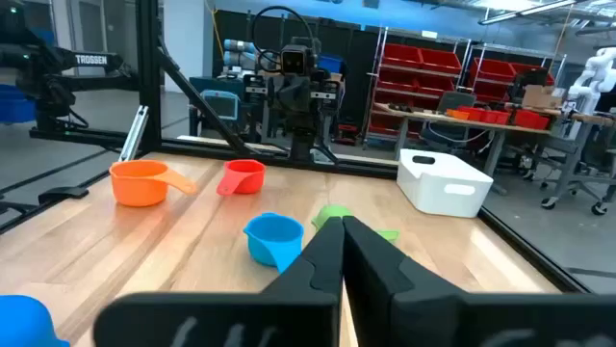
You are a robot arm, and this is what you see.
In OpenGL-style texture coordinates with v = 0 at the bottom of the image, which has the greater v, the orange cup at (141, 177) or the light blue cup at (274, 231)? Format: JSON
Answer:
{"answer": "the orange cup"}
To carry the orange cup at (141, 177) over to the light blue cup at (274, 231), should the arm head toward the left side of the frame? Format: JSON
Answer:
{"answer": "no"}
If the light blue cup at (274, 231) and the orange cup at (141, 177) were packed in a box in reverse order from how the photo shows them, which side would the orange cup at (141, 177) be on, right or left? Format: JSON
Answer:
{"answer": "right"}
